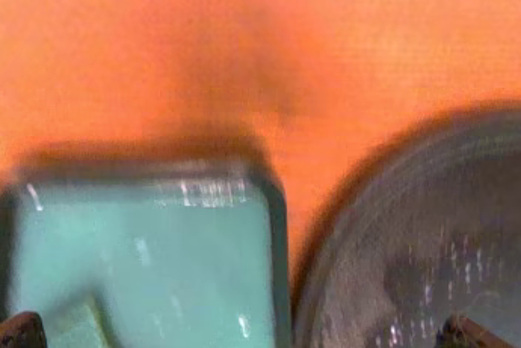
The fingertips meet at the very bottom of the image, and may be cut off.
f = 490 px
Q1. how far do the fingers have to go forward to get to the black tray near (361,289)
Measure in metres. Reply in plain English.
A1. Counting only the direction the gripper points, the black tray near (361,289) is ahead of the jaw tips by 0.182 meters.

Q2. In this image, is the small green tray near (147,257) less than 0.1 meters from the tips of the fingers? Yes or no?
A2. No.

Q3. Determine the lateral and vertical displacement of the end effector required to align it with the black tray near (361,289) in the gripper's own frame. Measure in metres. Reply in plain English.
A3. Aligning the claw with the black tray near (361,289) in the end effector's frame takes 0.079 meters right and 0.141 meters down.

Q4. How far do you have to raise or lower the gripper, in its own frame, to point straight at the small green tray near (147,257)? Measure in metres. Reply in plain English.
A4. The gripper's vertical error to the small green tray near (147,257), expressed in its own frame, is 0.126 meters down.

